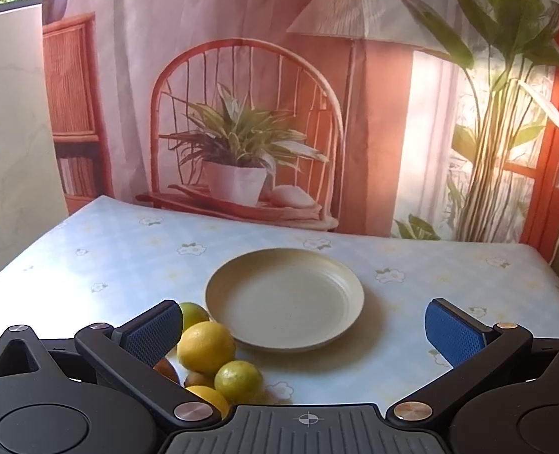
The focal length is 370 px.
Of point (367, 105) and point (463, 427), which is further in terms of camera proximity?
point (367, 105)

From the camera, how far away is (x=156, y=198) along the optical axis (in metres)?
0.839

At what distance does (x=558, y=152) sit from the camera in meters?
0.566

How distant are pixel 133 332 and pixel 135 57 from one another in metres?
0.732

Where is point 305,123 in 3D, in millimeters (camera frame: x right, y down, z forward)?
(47, -189, 665)

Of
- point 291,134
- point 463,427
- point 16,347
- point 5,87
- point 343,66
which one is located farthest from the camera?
point 5,87

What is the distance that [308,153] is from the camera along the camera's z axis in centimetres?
69.1

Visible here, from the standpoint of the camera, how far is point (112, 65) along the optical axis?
0.690 metres

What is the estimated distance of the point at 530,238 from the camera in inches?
25.77

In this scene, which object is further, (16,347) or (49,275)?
(49,275)

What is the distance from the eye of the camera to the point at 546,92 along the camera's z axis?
52.3 cm

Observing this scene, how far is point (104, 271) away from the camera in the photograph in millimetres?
520

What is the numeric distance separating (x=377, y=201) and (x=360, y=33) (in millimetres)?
323

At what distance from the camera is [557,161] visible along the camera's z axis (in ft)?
1.884

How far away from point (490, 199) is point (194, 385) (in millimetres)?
623

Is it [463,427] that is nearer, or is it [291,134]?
[463,427]

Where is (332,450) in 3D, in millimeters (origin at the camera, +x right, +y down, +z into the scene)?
(8, 34, 49)

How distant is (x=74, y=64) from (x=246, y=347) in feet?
2.379

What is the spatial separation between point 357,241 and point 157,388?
56.8 cm

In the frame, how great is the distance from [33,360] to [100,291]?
18.11 inches

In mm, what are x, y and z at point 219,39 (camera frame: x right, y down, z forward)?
(-115, -343, 622)

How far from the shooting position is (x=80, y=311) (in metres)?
0.442

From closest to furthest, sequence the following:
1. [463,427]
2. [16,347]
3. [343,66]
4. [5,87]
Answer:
[463,427] < [16,347] < [343,66] < [5,87]
